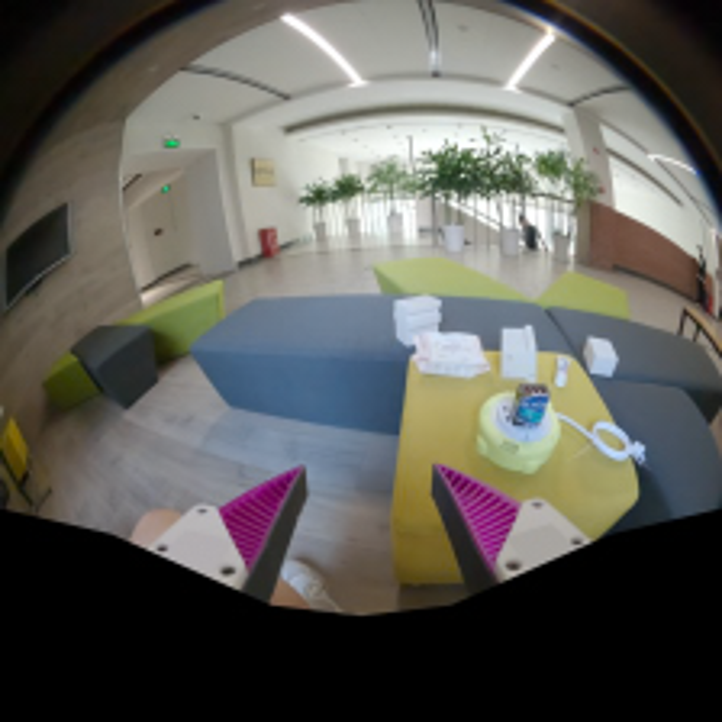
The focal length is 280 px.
> Please report the distance between the lens and the spot at (330, 565).
0.59 m
> Could you estimate how far the yellow table located at (436, 433) is from the camera?
0.43 m
> Hey, which is nearer the camera, the spot at (391, 439) or the spot at (559, 256)?
The spot at (391, 439)
> Less than 9 m from the camera: is that where the spot at (330, 227) is? (Y/N)
Y
> Which sits further from the lens, the spot at (504, 175) or the spot at (530, 340)?
The spot at (504, 175)
> Quick check: how far is the yellow table located at (436, 433) from the spot at (504, 175)?
4.28 m
> What is the true 3D distance from the spot at (514, 211) to the spot at (391, 439)?
4.49 m
> If I'm looking through this camera, how far away is the spot at (514, 211)?
3.62 m
